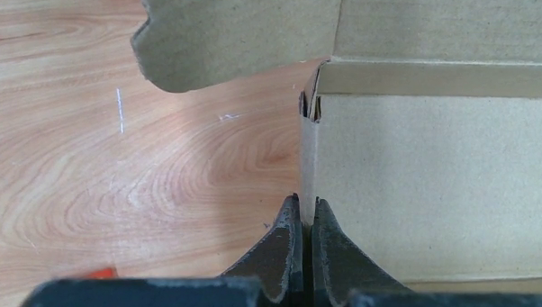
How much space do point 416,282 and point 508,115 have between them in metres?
0.087

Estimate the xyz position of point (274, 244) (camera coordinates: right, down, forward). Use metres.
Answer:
(0.001, 0.023, 0.098)

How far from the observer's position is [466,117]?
159 mm

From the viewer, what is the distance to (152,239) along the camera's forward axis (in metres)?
0.208

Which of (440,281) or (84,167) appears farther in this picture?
(84,167)

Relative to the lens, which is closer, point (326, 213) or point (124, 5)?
point (326, 213)

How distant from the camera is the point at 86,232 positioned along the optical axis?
204 millimetres

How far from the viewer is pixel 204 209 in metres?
0.212

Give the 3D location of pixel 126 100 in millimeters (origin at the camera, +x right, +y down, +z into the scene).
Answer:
(-72, -27, 206)

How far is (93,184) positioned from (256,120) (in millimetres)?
88

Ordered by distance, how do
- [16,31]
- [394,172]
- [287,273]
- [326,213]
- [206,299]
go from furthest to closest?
[16,31]
[394,172]
[326,213]
[287,273]
[206,299]

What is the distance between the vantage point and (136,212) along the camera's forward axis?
207mm

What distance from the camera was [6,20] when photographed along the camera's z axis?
0.198 meters

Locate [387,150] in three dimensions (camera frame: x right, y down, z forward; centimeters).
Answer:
(5.0, -0.1, 16.3)

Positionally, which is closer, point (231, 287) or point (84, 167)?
point (231, 287)

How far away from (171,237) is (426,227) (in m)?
0.129

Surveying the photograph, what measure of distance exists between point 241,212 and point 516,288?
0.143 meters

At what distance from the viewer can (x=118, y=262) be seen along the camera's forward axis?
8.10 inches

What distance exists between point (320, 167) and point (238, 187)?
64 millimetres

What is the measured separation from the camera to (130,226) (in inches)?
8.13

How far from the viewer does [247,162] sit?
0.214m

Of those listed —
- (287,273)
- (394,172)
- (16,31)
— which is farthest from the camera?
(16,31)
